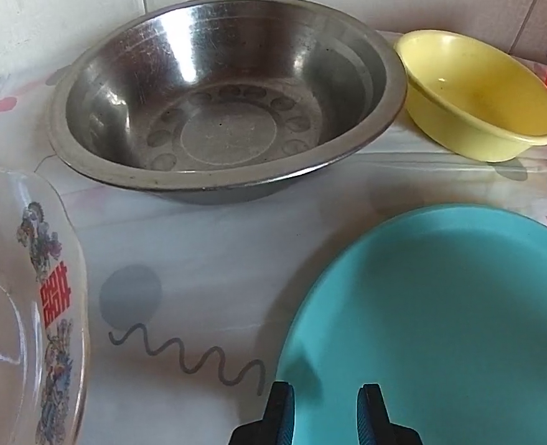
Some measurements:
Measure the straight-line distance from the surface at 490,26 to the surface at 6,184. Answer in a sentence.
The distance is about 45.1 centimetres.
Camera distance of the surface at 542,74? Tell me briefly.
Roughly 29.8 centimetres.
Quick one: the surface at 132,66 nearer the lens than the surface at 135,267?
no
Compute the depth of the surface at 94,166 in camera coordinates. Tell me briefly.
About 13.4 centimetres from the camera.
Which is closer to where the photo was taken from, the surface at 6,184 or the surface at 490,26? Tell me briefly.
Looks like the surface at 6,184.
